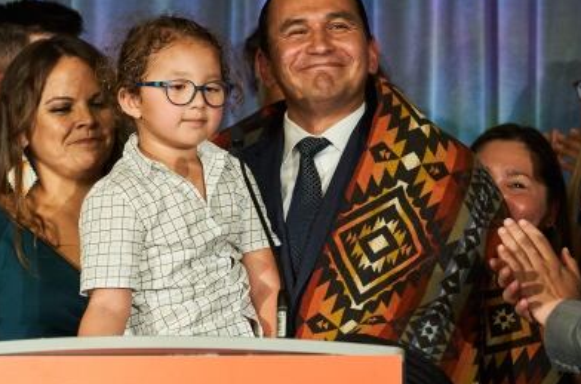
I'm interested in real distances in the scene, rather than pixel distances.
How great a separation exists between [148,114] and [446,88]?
352cm

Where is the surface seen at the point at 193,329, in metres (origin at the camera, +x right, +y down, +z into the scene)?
(-0.19, 0.27, 7.15)

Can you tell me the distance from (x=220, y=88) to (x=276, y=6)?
3.30ft

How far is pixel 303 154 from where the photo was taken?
26.6ft

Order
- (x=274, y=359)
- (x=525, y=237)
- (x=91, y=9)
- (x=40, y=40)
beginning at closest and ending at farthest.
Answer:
(x=274, y=359) → (x=525, y=237) → (x=40, y=40) → (x=91, y=9)

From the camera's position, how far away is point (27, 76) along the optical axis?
7729mm

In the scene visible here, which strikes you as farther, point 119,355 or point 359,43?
point 359,43

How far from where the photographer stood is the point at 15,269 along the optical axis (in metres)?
7.40

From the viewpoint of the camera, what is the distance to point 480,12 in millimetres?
10701

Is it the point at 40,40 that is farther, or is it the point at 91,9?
the point at 91,9

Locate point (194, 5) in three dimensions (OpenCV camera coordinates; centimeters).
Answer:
(-29, -56, 1079)

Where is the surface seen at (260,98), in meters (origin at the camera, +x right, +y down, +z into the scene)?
(-0.08, -0.25, 9.46)

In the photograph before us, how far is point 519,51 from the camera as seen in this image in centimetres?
1070

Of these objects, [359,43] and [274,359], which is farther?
[359,43]

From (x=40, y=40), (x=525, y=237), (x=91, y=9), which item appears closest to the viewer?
(x=525, y=237)

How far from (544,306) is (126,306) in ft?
3.27

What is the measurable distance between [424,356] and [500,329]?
91cm

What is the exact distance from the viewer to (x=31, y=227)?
24.7 ft

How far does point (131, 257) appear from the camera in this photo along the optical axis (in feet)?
22.8

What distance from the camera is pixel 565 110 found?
10.7 m

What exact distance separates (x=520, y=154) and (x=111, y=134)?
1.98m

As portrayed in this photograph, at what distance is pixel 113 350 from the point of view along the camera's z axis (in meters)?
5.42

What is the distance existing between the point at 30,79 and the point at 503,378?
125 centimetres
